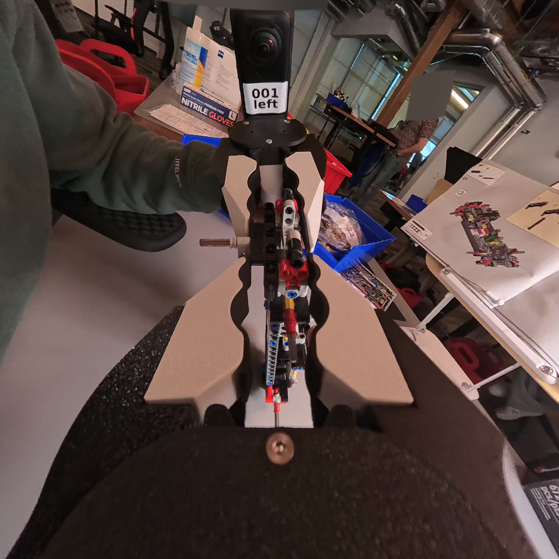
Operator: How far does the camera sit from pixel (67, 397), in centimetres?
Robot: 20.9
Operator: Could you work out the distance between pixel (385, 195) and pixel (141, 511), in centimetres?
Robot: 252.5
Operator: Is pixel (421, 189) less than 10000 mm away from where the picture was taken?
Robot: yes
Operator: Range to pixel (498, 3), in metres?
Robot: 2.914
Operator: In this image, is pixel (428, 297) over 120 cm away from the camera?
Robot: yes
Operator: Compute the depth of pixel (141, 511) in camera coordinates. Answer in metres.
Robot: 0.041
